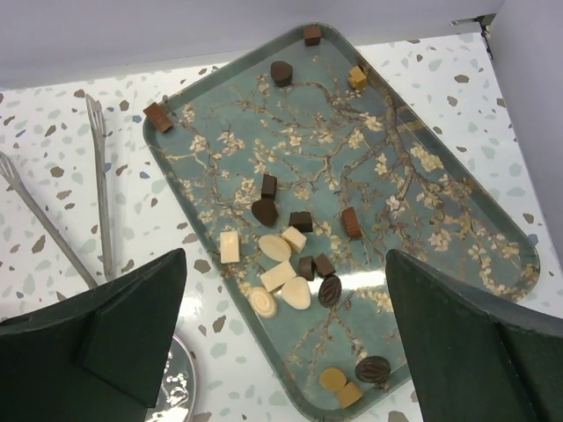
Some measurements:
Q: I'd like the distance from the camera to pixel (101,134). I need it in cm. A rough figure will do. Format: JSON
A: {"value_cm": 48}
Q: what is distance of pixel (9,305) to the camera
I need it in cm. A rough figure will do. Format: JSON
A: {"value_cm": 41}
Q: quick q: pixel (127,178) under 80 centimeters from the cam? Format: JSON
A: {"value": true}
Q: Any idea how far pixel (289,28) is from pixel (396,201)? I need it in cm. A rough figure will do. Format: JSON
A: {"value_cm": 30}
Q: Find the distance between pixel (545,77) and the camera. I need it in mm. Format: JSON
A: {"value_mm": 419}
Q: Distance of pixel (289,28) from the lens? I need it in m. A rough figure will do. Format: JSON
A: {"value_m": 0.50}
